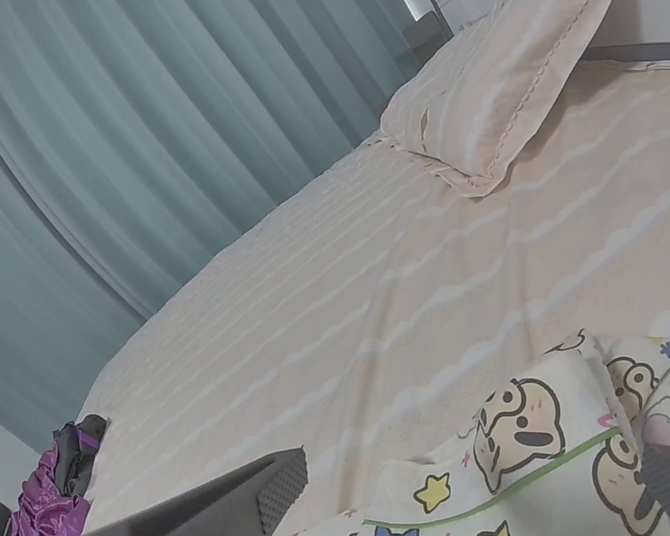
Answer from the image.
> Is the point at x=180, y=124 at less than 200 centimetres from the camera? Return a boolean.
True
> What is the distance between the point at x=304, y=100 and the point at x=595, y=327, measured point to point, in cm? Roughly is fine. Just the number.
148
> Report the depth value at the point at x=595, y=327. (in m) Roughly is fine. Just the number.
0.17
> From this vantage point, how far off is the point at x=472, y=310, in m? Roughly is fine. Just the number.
0.26
